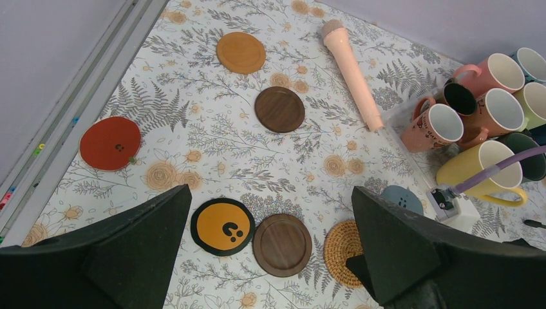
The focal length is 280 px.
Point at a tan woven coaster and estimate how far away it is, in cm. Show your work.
Position in the image: (342, 244)
Edges: (343, 221), (343, 284)
Size in the image = 284 − 221 = 63 px
Physical size ≈ 9.3 cm
Depth = focal length × physical size ÷ size in the image = 280 × 9.3 ÷ 63 = 41.3 cm
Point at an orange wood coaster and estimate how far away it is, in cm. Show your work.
Position in the image: (239, 48)
Edges: (217, 53), (264, 53)
Size in the image = 264 − 217 = 47 px
Physical size ≈ 8.8 cm
Depth = focal length × physical size ÷ size in the image = 280 × 8.8 ÷ 47 = 52.4 cm
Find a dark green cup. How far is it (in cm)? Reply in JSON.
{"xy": [518, 141], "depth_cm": 48.7}
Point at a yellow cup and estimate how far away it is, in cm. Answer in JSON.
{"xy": [492, 151], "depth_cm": 44.8}
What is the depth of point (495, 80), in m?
0.50
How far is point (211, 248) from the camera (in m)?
0.38
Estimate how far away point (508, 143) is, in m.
0.48
